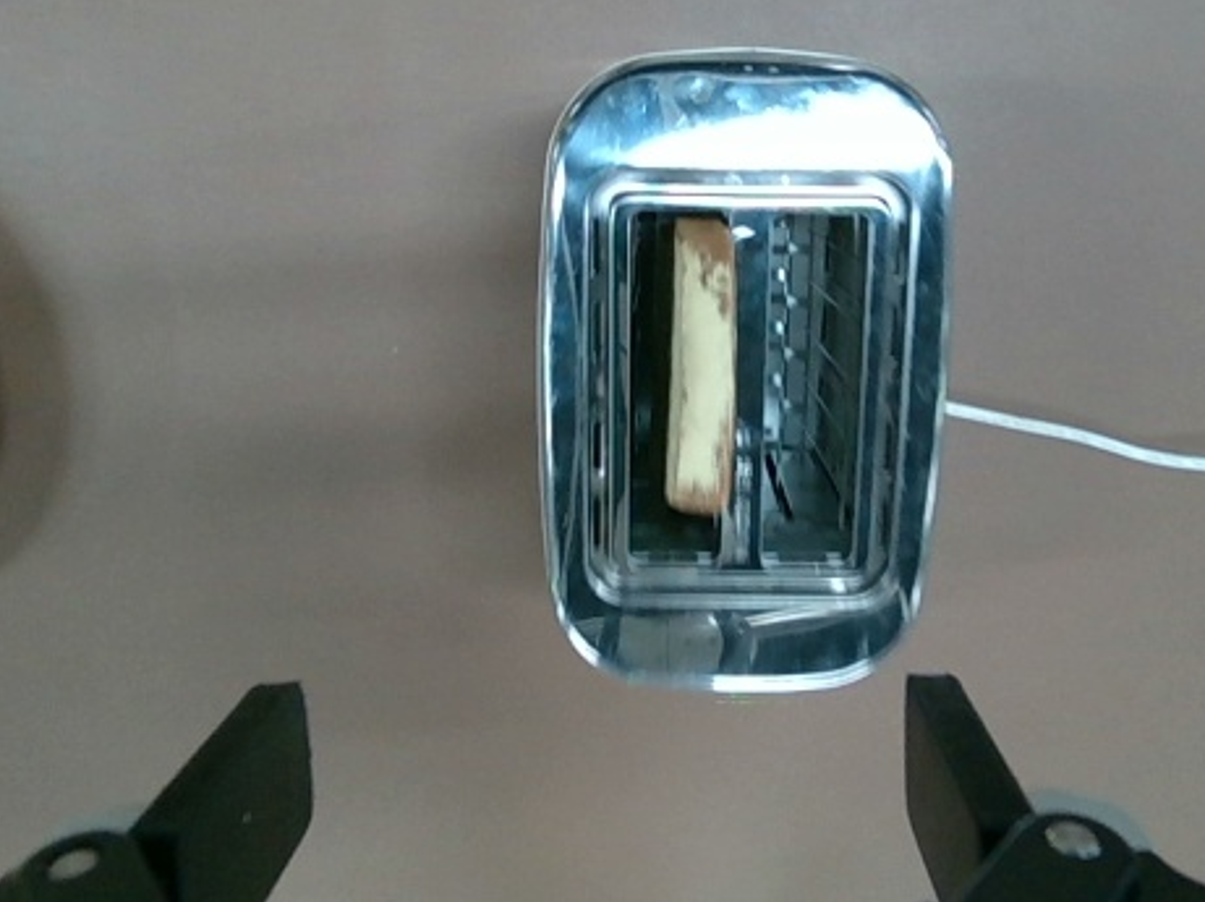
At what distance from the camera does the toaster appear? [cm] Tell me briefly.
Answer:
About 39.0 cm.
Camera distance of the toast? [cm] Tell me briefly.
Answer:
36.3 cm or so.
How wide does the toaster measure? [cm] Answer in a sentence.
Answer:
I'd estimate 15.6 cm.
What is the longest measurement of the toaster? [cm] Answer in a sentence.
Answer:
It measures roughly 24.9 cm.
